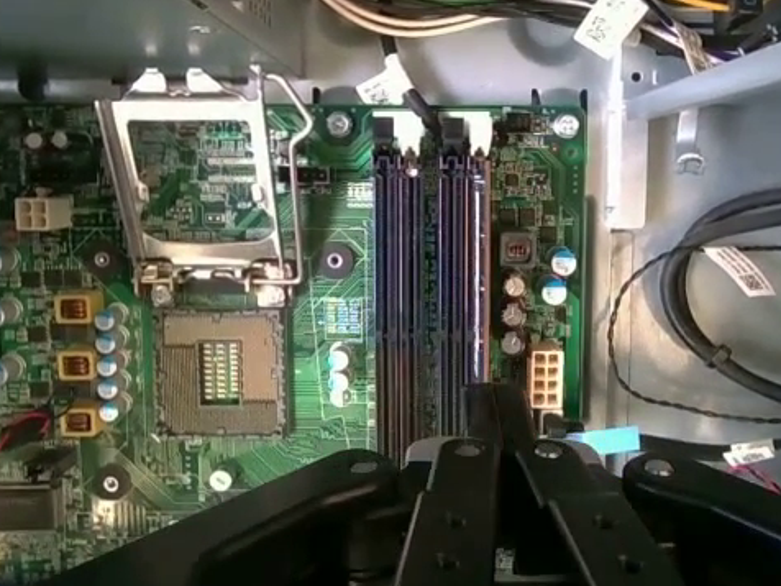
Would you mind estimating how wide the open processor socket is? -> 4.1 centimeters
